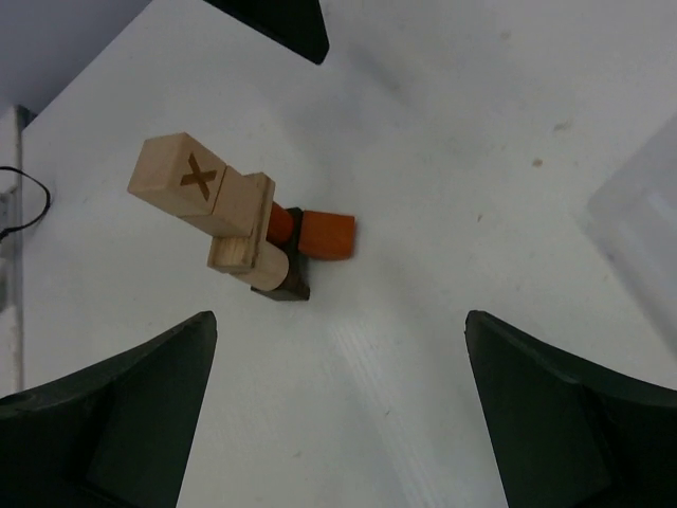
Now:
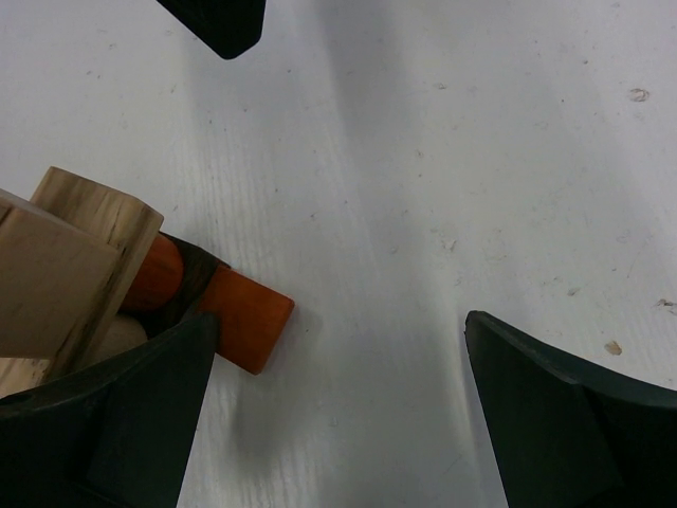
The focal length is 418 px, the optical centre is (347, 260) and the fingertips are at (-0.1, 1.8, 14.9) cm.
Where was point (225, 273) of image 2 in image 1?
[310, 214]
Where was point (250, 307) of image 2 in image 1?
[328, 228]
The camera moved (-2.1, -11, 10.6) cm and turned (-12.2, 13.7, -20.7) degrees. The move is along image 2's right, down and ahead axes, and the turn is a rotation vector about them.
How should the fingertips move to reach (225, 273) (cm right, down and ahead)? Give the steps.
In image 1: (310, 214)
Lens distortion: small
With the camera's turn undone = (310, 214) rotated by (12.2, -13.7, 20.7) degrees = (240, 87)
Parallax in y = 87 − 273 = -186 px
Pixels from centre = 87 − 260 = -173 px
Depth = (focal length × move down − pixels from centre × move ahead) ÷ parallax = (418 × (-11) − (-173) × 10.6) ÷ (-186) = (-4598 − (-1833.8)) ÷ (-186) = -2764.2 ÷ (-186) = 14.9 cm
Right of the camera = (x − centre x) × depth ÷ focal length = (225 − 347) × 14.9 ÷ 418 = -4.3 cm
Down from the camera = (y − centre y) × depth ÷ focal length = (273 − 260) × 14.9 ÷ 418 = 0.5 cm
From the fingertips = (right, down, depth) − fingertips = (-4.3, 0.5, 14.9) − (-0.1, 1.8, 14.9) = (-4.2, -1.3, 0.0) cm
Between the fingers? maybe
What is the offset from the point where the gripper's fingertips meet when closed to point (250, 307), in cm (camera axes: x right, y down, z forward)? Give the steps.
In image 1: (328, 228)
Lens distortion: small
With the camera's turn undone = (328, 228) rotated by (12.2, -13.7, 20.7) degrees = (254, 110)
Parallax in y = 110 − 307 = -197 px
Pixels from centre = 110 − 260 = -150 px
Depth = (focal length × move down − pixels from centre × move ahead) ÷ parallax = (418 × (-11) − (-150) × 10.6) ÷ (-197) = (-4598 − (-1590)) ÷ (-197) = -3008 ÷ (-197) = 15.3 cm
Right of the camera = (x − centre x) × depth ÷ focal length = (250 − 347) × 15.3 ÷ 418 = -3.6 cm
Down from the camera = (y − centre y) × depth ÷ focal length = (307 − 260) × 15.3 ÷ 418 = 1.7 cm
From the fingertips = (right, down, depth) − fingertips = (-3.6, 1.7, 15.3) − (-0.1, 1.8, 14.9) = (-3.5, -0.1, 0.4) cm
Between the fingers? maybe
